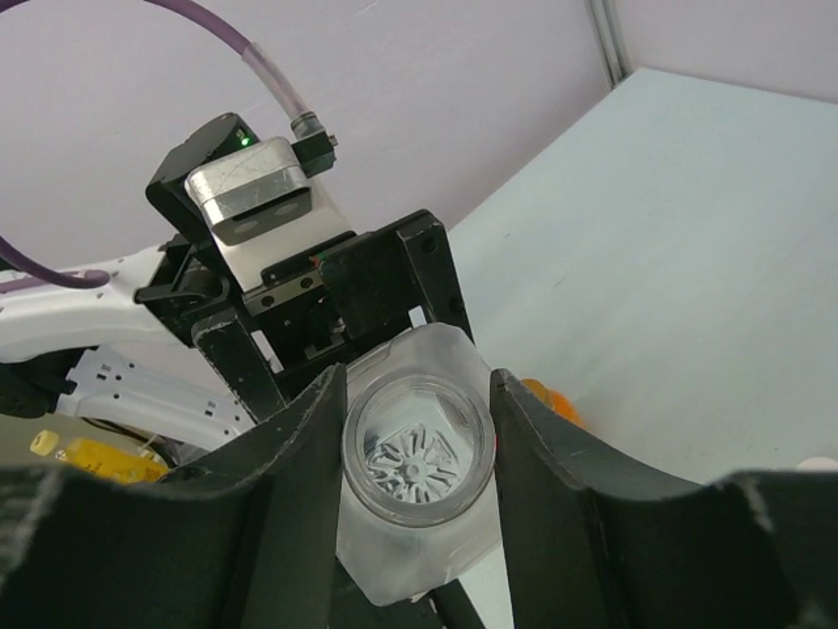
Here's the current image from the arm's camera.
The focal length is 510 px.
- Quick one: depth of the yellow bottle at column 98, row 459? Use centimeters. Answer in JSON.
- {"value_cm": 71.7}
